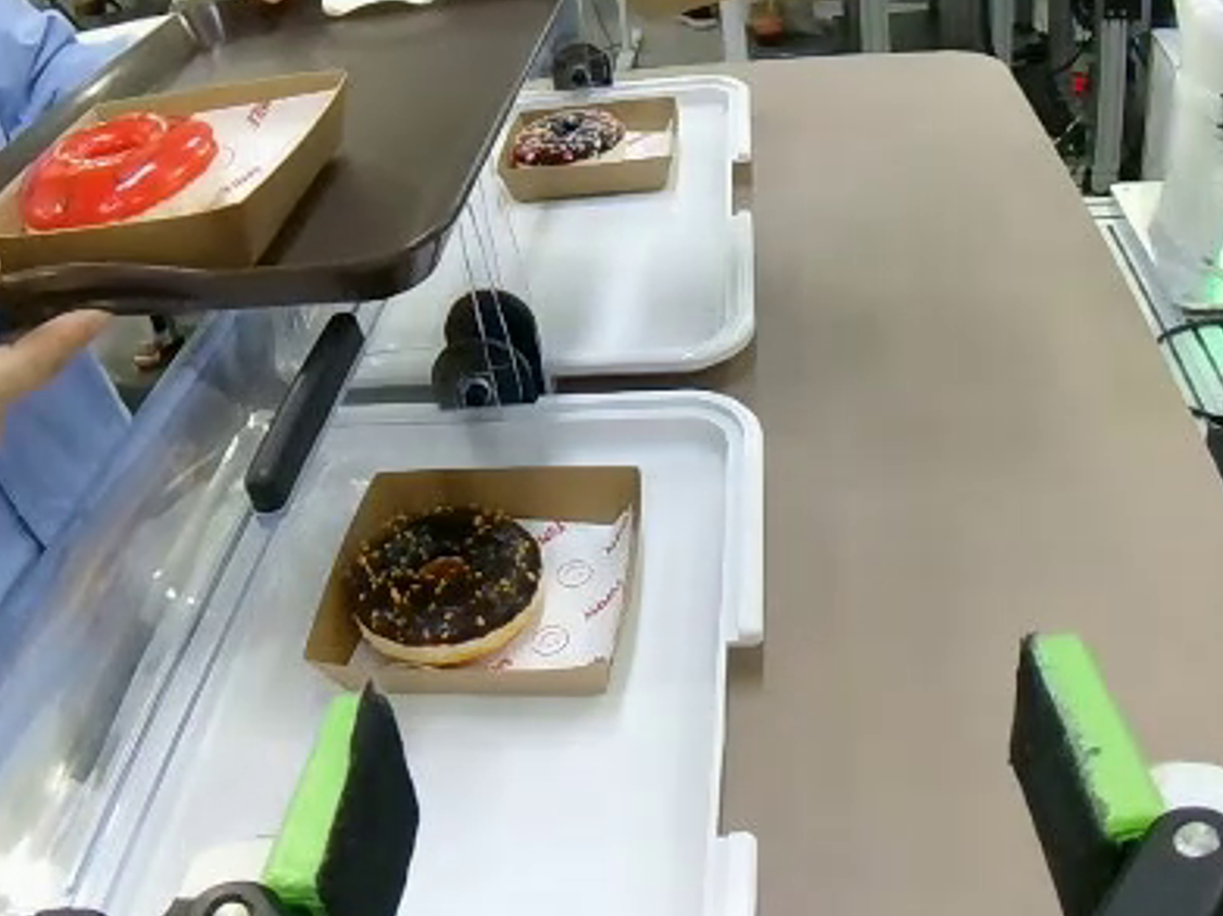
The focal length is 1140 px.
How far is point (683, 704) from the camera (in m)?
0.47
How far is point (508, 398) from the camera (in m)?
0.62
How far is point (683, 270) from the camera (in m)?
0.76
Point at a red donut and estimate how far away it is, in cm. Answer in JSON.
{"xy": [111, 170], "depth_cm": 44.3}
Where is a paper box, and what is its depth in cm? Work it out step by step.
Pixel: (567, 654)
Opposite edges: (329, 579), (636, 579)
Apparent size = 636 - 329 = 307 px
Real size ≈ 14.6 cm
Distance from the camera = focal length × real size / apparent size = 1140 × 14.6 / 307 = 54.2 cm
